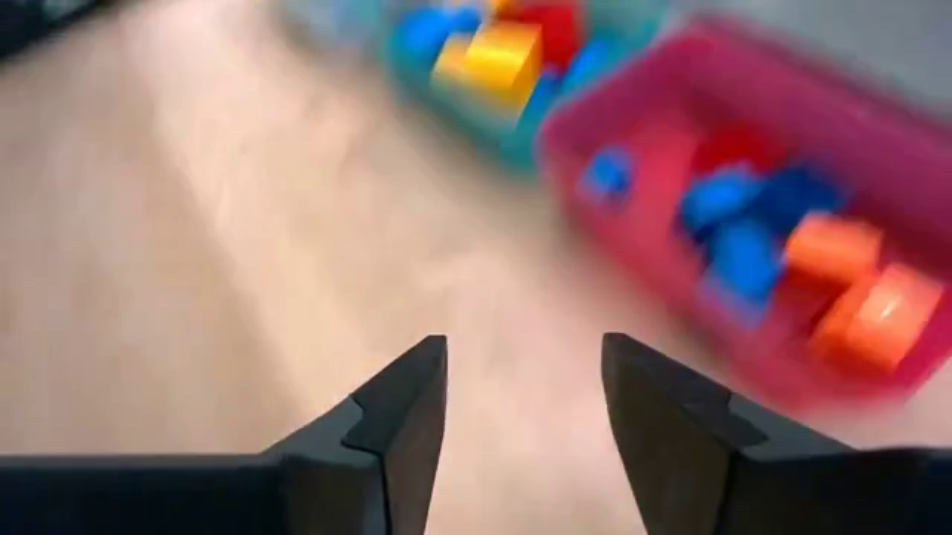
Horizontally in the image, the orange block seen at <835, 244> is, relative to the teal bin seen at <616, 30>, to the right.
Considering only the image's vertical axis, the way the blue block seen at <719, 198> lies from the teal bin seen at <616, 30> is down.
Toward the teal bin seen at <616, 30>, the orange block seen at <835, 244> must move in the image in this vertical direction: up.
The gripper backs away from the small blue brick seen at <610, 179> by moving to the left.
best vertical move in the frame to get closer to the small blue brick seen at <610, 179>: up
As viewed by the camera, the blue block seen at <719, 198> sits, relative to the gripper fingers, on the right.
